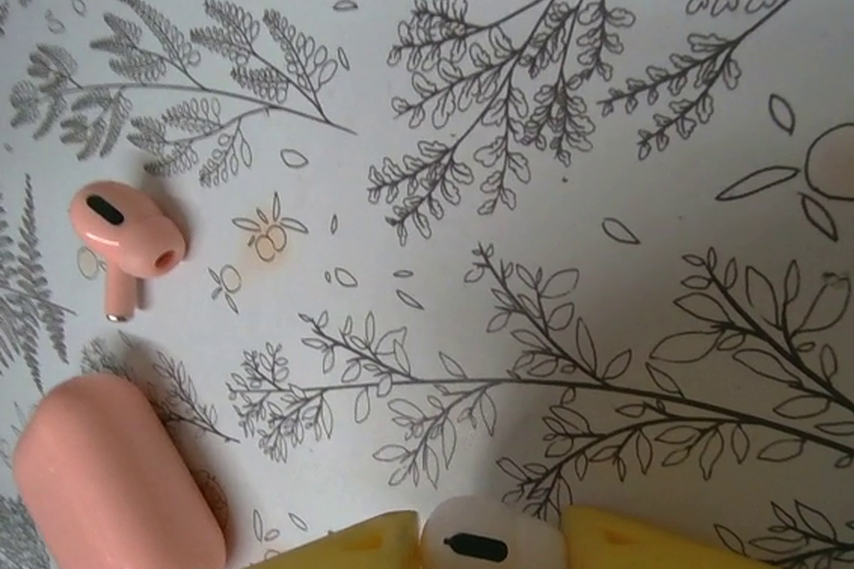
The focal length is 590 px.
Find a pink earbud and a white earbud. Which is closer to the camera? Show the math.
Pink earbud: pixel (129, 233), depth ≈ 11.6 cm
White earbud: pixel (486, 545), depth ≈ 8.1 cm
Comparison: 8.1 < 11.6
Answer: white earbud
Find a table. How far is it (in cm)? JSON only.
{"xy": [709, 147], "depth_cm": 7.4}
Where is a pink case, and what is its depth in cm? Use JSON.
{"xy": [109, 506], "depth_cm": 12.2}
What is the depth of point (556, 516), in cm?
9.4
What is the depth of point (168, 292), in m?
0.131
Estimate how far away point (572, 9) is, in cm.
7.9
